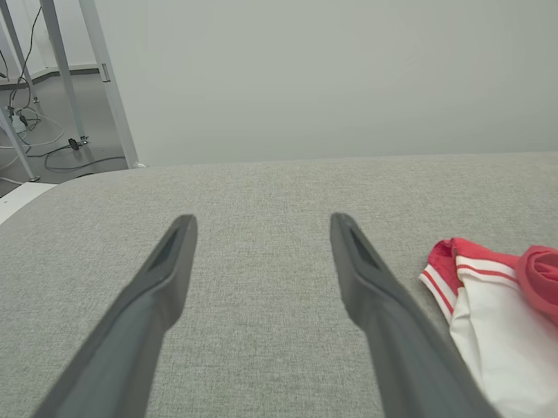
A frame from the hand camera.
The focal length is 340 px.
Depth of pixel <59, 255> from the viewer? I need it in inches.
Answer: I'd say 11.9 in.
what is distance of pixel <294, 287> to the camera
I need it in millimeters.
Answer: 258 mm.
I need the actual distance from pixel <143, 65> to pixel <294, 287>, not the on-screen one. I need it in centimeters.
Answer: That's roughly 55.1 cm.
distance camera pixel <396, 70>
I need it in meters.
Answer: That's 0.593 m.
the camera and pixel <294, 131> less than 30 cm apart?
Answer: no
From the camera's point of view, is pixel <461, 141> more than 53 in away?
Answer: no
